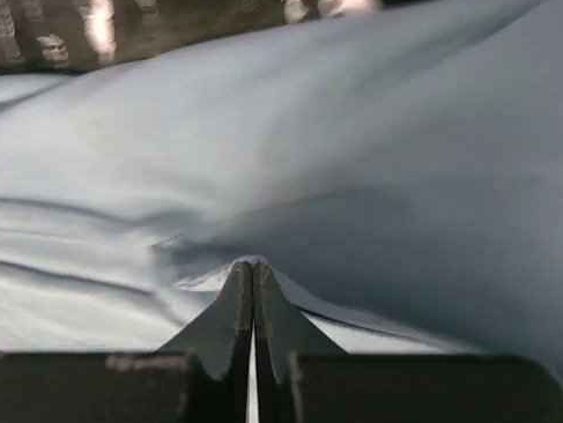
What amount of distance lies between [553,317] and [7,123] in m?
0.304

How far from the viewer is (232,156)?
0.207m

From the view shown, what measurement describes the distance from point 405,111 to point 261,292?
0.093 m

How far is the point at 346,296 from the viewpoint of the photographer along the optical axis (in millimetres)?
217

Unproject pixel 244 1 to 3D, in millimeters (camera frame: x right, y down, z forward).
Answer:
(-15, -84, 181)

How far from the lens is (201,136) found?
8.26 inches

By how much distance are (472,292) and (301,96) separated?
108 mm

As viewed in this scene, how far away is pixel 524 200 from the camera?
16.8 centimetres

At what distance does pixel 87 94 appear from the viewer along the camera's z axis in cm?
23.4

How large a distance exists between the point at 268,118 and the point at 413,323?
0.112 metres

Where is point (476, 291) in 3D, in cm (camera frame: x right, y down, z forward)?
(8.1, 3.3, 19.1)

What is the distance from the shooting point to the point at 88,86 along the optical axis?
23.1cm

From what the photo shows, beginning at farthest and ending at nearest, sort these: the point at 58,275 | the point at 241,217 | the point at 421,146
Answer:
1. the point at 58,275
2. the point at 241,217
3. the point at 421,146

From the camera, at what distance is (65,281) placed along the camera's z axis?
1.049 ft

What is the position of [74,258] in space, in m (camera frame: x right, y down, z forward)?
(-0.142, 0.032, 0.302)

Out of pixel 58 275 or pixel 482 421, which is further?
pixel 58 275

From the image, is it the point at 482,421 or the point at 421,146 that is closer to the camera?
the point at 482,421

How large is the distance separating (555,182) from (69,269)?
292 mm

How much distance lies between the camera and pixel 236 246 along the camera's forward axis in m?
0.235

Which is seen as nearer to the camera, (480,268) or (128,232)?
(480,268)

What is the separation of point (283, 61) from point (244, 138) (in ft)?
0.123

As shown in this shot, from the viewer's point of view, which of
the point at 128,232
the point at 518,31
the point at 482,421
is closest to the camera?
the point at 482,421

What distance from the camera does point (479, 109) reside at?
0.159 meters
